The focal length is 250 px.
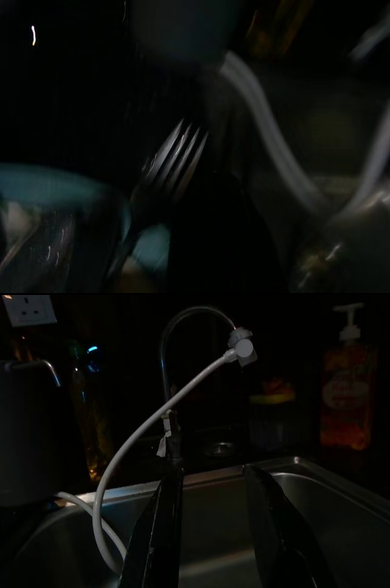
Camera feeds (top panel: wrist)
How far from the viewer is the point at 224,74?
0.911 ft
